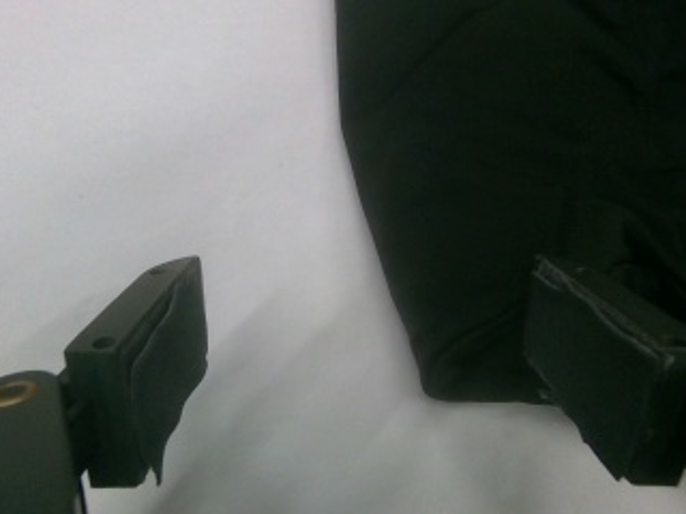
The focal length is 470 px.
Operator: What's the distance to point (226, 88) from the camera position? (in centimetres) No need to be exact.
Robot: Around 17 centimetres.
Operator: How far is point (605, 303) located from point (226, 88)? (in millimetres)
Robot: Around 144 millimetres.
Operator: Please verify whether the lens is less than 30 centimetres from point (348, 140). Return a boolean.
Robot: True
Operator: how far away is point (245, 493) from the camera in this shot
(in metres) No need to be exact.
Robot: Around 0.11 metres.
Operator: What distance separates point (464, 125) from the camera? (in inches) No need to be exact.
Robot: Around 6 inches.
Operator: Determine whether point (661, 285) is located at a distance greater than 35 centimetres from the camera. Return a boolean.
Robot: False
